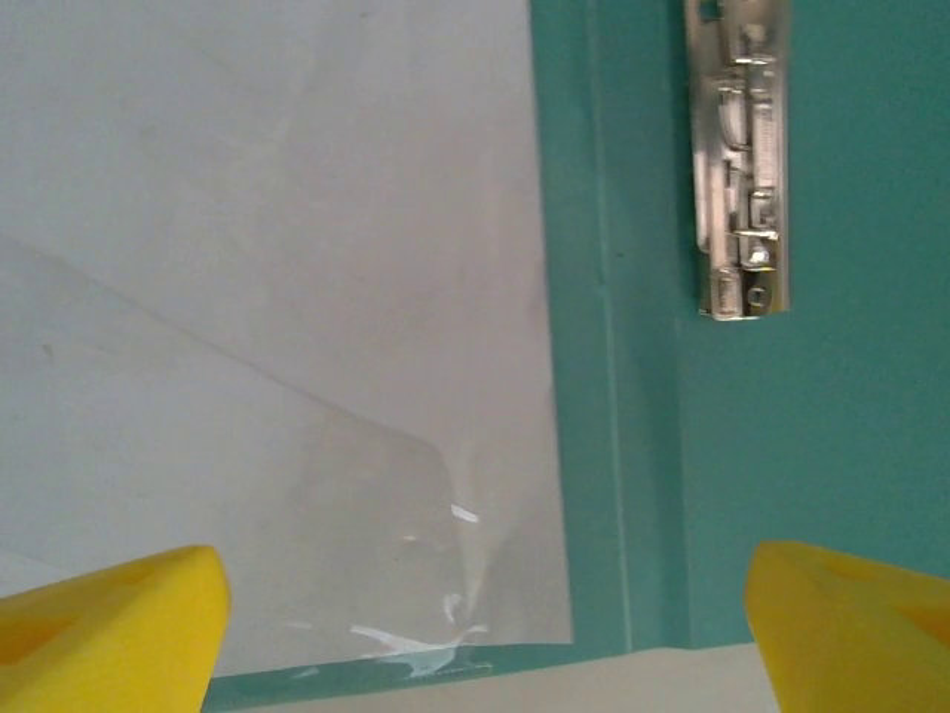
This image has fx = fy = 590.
> Hand placement for shoving the green card seen at <831, 447> toward the gripper: right or left side of it, from the camera's view?
[A] left
[B] right
[B] right
> Dragging the green card seen at <831, 447> to the left in the image: toward the centre or away from the centre?
[A] toward the centre
[B] away from the centre
[A] toward the centre
